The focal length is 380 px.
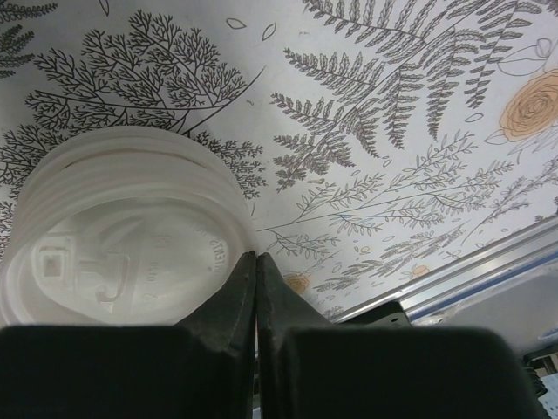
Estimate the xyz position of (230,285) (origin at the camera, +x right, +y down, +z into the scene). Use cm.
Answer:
(-1.4, 2.2, 10.7)

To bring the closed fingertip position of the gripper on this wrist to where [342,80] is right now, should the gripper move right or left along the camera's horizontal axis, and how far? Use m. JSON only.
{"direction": "right", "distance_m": 0.034}

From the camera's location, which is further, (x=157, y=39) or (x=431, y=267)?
(x=431, y=267)

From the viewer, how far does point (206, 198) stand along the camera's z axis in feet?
0.423

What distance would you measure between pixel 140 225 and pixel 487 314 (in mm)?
385

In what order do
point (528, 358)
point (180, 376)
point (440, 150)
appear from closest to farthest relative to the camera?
point (180, 376) → point (440, 150) → point (528, 358)

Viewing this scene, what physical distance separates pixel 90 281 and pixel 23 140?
2.30 inches

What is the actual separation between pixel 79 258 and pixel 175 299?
1.77 inches

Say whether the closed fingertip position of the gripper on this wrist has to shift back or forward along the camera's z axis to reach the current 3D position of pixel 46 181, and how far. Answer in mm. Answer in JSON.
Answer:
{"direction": "back", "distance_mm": 24}

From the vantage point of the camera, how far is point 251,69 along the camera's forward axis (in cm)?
14.1

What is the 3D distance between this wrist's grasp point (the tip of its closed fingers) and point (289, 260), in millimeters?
89

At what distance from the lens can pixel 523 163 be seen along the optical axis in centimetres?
22.8

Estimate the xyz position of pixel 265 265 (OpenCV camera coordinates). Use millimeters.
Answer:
(-5, 19, 126)

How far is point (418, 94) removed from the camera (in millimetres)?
171

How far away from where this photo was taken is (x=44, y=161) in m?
0.137

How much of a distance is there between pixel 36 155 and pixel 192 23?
79 millimetres

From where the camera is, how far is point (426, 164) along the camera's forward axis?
8.11 inches

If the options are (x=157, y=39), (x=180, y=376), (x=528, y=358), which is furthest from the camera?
(x=528, y=358)

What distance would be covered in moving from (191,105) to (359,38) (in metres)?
0.069

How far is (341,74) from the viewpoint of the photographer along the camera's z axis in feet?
0.502

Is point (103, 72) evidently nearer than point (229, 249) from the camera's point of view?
Yes

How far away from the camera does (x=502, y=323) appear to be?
0.427m

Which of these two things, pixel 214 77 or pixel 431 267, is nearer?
pixel 214 77

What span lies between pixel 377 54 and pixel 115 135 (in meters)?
0.106

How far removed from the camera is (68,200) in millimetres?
114

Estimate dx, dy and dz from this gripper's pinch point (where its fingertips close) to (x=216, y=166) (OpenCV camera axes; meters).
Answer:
(-0.017, -0.038, 0.008)

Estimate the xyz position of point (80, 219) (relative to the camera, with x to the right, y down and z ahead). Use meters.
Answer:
(-0.065, 0.003, 0.120)
